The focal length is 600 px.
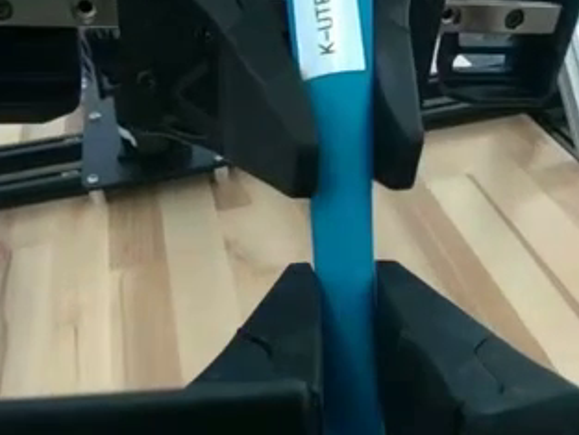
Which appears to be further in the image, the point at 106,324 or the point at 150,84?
the point at 106,324

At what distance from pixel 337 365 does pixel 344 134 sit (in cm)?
3.8

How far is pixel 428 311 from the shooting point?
84 millimetres

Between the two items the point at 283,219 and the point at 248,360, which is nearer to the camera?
the point at 248,360

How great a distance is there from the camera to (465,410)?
61 mm

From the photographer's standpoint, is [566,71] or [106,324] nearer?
[106,324]

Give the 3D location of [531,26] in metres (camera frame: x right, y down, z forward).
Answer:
(0.073, -0.057, 0.175)

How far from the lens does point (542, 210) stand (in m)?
0.48

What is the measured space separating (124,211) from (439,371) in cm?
46.0

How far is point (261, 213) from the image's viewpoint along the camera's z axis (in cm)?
49.2

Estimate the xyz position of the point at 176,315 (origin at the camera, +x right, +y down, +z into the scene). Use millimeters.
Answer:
(-77, 67, 416)

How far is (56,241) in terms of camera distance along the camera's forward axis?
47.9 centimetres

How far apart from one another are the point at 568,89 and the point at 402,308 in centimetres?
50.8

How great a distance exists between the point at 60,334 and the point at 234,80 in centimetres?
34.3

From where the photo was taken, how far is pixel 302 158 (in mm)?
98

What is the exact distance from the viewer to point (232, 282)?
0.43 m

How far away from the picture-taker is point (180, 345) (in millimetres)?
396

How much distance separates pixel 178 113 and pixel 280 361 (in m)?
0.10

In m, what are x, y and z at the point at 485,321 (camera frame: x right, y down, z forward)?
(0.130, 0.068, 0.397)

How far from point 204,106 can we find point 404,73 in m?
0.05

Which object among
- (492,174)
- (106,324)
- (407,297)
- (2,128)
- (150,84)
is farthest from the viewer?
(2,128)

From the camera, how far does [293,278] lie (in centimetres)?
9.7

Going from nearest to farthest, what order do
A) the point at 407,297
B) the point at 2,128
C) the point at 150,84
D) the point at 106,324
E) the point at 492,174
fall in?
the point at 407,297, the point at 150,84, the point at 106,324, the point at 492,174, the point at 2,128
